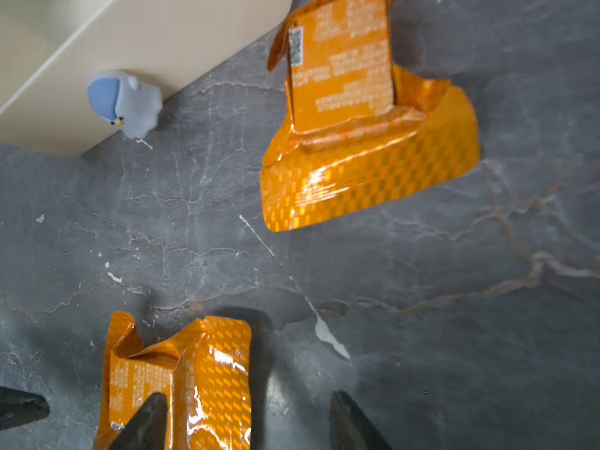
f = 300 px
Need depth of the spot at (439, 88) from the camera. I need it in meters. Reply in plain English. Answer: It's 0.093 meters away.
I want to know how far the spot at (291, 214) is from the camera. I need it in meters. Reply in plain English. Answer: Depth: 0.110 meters.
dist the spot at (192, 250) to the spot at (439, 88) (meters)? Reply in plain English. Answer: About 0.111 meters.
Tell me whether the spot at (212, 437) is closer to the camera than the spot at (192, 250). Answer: Yes
